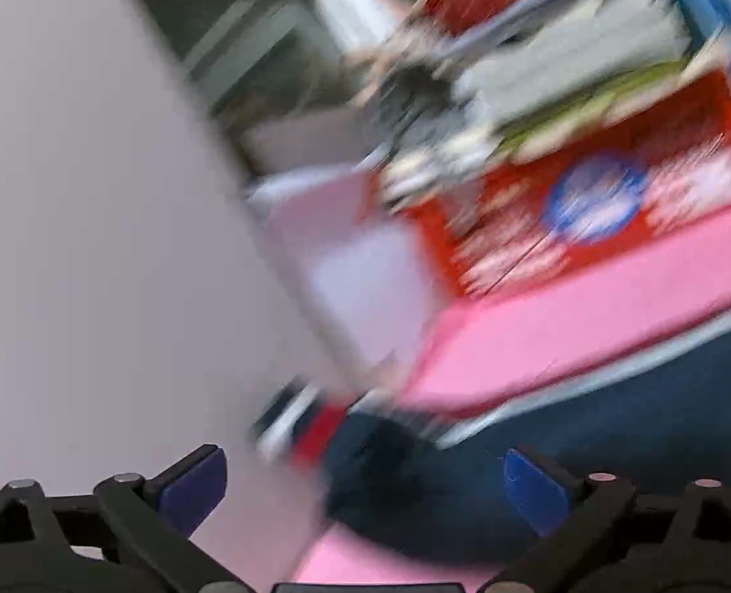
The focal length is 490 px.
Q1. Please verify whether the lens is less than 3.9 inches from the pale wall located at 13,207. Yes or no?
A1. no

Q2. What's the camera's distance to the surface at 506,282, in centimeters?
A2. roughly 49.1 centimeters

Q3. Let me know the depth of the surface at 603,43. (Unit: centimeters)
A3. roughly 31.7 centimeters

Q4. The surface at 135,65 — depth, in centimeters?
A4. roughly 33.1 centimeters

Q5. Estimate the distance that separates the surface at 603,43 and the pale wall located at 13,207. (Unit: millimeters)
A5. roughly 429 millimeters

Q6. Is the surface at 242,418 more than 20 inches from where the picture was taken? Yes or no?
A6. no

